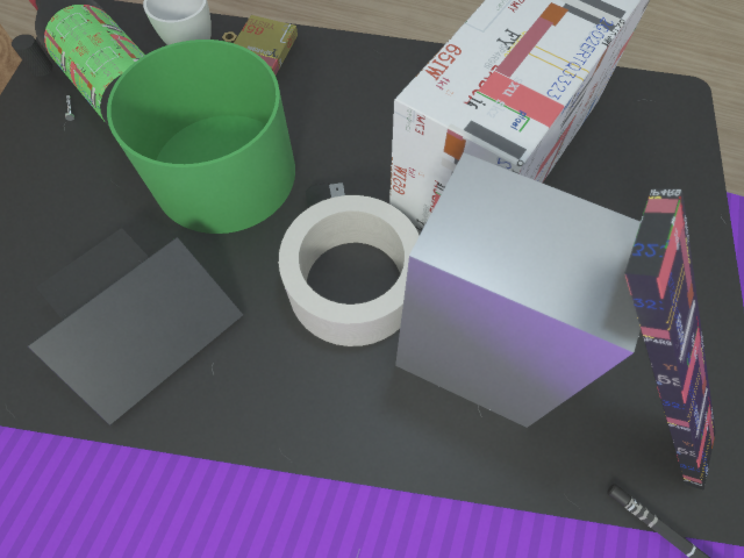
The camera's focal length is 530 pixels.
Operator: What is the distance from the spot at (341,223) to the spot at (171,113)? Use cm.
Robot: 18.5 cm
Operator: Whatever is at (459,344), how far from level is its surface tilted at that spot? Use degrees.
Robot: 90°
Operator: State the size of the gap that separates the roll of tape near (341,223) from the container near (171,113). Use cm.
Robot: 4.4 cm
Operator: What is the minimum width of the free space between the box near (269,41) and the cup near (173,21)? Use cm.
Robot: 2.6 cm
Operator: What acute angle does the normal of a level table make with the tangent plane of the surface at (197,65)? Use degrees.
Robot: 0°
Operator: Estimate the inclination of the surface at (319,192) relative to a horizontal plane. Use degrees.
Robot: 1°
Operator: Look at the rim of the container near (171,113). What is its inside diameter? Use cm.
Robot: 11.7 cm
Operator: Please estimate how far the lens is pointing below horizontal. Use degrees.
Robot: 64°
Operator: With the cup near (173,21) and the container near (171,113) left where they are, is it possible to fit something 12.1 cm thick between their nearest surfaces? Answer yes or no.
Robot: No
